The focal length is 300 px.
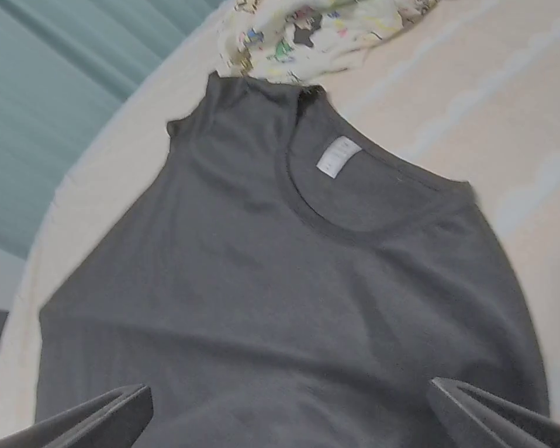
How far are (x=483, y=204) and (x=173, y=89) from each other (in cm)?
72.7

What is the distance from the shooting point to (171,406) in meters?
0.198

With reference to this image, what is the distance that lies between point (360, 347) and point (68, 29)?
5.969 ft

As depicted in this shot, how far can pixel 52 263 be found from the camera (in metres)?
0.654

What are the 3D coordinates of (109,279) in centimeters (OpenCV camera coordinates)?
(-22.6, 7.2, 36.4)

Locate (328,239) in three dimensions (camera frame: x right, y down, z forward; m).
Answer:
(0.031, 0.010, 0.190)

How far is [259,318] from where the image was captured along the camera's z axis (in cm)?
19.2

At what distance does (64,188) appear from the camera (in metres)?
1.192

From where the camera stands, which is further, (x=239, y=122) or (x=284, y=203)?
(x=239, y=122)

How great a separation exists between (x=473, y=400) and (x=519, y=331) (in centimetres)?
6.1

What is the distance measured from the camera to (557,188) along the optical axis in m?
0.118

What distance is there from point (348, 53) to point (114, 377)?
397 mm

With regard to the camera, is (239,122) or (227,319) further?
(239,122)

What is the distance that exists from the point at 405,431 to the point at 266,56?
1.310 feet

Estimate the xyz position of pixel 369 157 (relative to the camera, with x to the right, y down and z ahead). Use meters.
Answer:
(0.062, -0.047, 0.205)

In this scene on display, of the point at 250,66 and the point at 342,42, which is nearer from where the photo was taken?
the point at 342,42

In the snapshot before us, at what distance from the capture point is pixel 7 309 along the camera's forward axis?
178.4 cm

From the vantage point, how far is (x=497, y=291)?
4.67 inches

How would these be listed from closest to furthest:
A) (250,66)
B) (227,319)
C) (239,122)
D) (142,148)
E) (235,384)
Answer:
(235,384) → (227,319) → (239,122) → (250,66) → (142,148)

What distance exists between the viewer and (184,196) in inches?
13.27

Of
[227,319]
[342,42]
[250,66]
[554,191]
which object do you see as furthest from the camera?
[250,66]

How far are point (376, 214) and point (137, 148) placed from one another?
574 mm

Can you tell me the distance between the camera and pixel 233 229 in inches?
9.97
